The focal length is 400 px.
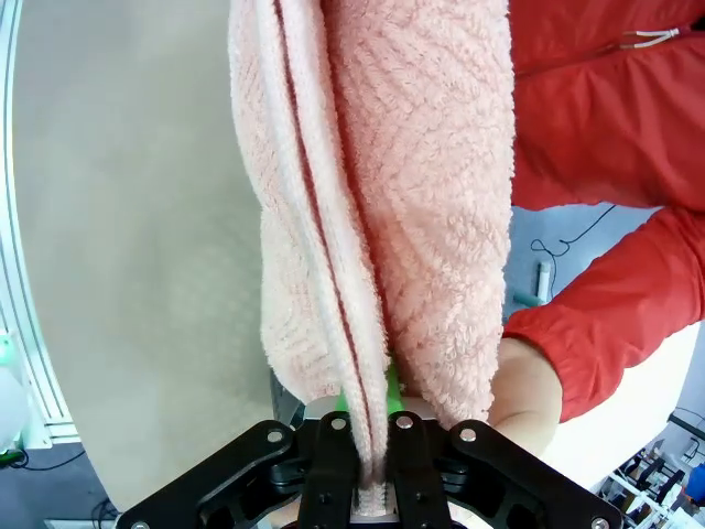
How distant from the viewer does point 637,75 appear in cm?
27.9

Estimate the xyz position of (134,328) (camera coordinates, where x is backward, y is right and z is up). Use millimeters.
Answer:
(-467, -289, -75)

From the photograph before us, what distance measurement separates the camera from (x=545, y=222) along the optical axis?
1867 millimetres

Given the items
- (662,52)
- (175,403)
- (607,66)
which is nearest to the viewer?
(662,52)

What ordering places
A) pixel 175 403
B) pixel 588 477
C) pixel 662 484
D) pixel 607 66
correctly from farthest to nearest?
pixel 662 484 → pixel 588 477 → pixel 175 403 → pixel 607 66

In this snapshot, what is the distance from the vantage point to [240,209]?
0.484 meters

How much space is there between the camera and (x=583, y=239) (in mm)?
2001

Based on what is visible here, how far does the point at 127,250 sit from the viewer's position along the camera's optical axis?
443 mm

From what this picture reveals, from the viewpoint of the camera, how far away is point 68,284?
42.3 cm

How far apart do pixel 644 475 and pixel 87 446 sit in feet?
13.374

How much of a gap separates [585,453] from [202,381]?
107.5 centimetres

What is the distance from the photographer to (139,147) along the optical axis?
1.378 ft

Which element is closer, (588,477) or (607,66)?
(607,66)

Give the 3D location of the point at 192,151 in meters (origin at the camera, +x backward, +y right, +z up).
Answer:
(-0.445, -0.198, 0.147)

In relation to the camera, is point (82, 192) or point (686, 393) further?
point (686, 393)

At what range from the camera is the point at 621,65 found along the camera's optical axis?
291mm

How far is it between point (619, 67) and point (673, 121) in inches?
3.00

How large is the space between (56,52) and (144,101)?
6.06 inches

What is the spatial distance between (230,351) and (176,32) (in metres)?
0.427

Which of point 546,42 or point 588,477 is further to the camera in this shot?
point 588,477

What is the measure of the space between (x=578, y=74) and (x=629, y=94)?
0.211 ft

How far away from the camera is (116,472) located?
496 millimetres

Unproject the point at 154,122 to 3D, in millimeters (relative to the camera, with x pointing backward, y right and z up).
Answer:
(-420, -242, 181)
